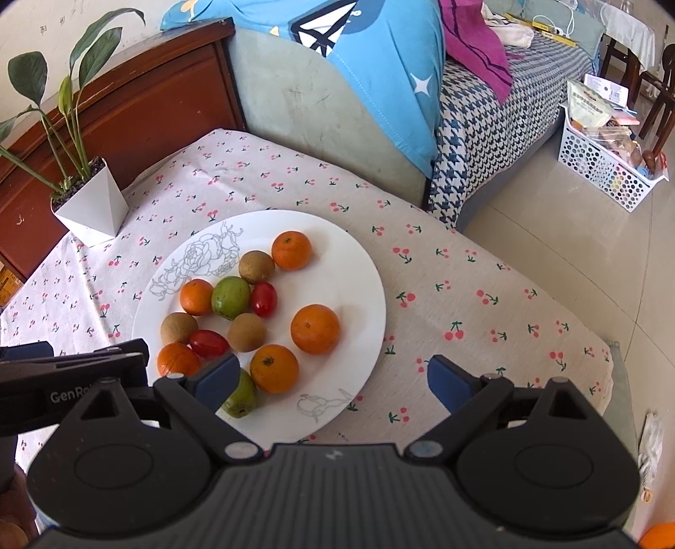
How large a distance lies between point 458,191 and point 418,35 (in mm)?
222

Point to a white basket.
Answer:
(607, 169)

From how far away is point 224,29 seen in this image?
12.59 inches

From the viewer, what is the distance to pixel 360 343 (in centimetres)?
20.6

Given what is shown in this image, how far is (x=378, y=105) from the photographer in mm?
269

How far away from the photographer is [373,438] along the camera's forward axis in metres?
0.18

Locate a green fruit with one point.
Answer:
(240, 397)

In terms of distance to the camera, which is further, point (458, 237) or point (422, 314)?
point (458, 237)

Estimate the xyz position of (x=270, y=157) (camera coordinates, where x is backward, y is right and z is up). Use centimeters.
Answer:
(-35.9, -7.6, 15.5)

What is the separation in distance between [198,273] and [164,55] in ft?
1.03

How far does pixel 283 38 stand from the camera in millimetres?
282

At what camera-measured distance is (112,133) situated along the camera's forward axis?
31.7cm

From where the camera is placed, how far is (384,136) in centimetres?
29.6

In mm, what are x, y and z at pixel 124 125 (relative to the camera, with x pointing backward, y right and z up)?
(-324, -289, 219)

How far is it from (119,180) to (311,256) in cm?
34.3

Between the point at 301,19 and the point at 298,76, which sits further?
the point at 298,76

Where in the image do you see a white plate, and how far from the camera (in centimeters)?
(358, 287), 23.0 centimeters

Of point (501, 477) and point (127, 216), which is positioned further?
point (127, 216)

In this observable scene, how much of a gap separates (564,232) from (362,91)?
73.3 cm

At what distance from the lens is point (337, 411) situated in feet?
0.59
